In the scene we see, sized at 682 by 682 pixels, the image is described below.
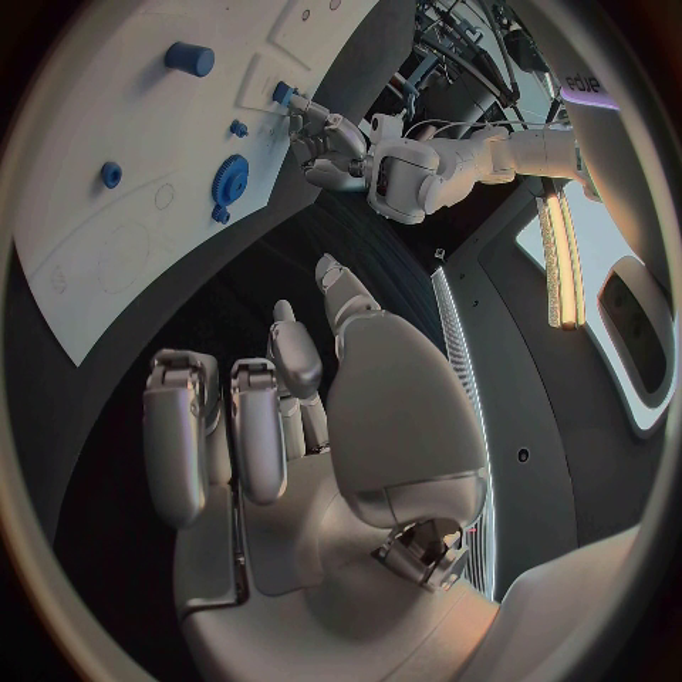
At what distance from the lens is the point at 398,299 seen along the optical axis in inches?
62.39

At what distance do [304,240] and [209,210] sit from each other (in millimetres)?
851

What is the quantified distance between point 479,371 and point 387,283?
1.091m

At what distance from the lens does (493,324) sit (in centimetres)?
151.4

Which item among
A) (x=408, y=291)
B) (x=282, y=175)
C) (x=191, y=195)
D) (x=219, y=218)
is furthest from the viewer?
(x=408, y=291)

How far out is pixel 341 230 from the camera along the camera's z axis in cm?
140.6

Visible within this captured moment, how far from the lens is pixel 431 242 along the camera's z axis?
8.331ft

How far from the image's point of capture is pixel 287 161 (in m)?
0.317

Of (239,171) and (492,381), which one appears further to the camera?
(492,381)

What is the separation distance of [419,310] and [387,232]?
109.0 centimetres

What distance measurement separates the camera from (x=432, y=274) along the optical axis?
2756mm

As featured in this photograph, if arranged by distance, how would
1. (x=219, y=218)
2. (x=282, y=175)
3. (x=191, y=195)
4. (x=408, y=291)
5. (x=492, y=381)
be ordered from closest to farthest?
(x=191, y=195), (x=219, y=218), (x=282, y=175), (x=492, y=381), (x=408, y=291)

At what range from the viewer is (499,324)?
4.771ft

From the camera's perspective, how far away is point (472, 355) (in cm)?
161.2

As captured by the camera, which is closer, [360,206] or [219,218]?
[219,218]

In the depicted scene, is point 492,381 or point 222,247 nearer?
point 222,247

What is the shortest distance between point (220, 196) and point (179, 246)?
0.244 feet

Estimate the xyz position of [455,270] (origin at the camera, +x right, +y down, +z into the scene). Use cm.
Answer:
(173.9, -82.2, 239.5)

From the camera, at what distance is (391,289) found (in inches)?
61.37

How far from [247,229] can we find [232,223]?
0.264ft

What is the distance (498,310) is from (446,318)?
716 millimetres

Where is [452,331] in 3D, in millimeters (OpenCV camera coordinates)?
(1388, -88, 2027)

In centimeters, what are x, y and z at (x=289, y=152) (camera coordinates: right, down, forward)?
(-9.1, -29.3, 29.5)
